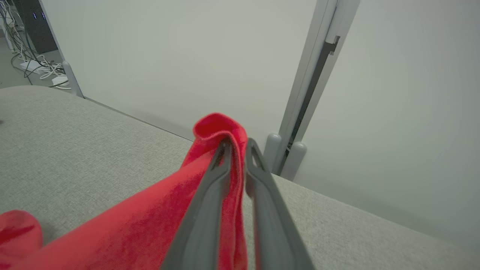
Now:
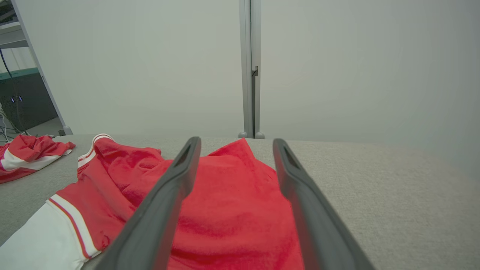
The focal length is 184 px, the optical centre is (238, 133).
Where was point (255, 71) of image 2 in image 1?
[331, 44]
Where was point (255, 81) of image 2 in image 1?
[325, 62]
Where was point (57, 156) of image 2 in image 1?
out of view
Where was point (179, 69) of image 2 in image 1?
[201, 12]
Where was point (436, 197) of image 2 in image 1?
out of view
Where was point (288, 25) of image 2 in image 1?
out of view
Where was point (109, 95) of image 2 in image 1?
[108, 34]
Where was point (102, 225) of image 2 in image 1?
out of view
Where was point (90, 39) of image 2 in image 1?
out of view
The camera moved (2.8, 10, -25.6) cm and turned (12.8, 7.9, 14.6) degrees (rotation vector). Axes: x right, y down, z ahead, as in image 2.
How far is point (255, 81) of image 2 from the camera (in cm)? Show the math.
Match in image 1: (325, 62)
Lens distortion: small
Corrected for the turn = (325, 62) rotated by (-12.8, -7.9, -14.6) degrees = (278, 94)
Shift in x = 278 - 255 = 23 px
Pixels from centre = 278 - 238 = 40 px
Depth = (focal length · move right - pixels from centre · move ahead) / shift = (184 · 2.8 - 40 · (-25.6)) / 23 = (515.2 - (-1024)) / 23 = 1539.2 / 23 = 66.9 cm
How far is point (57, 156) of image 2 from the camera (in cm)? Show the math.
Match in image 1: out of view, so can't triangulate
Estimated depth ≈ 38.9 cm
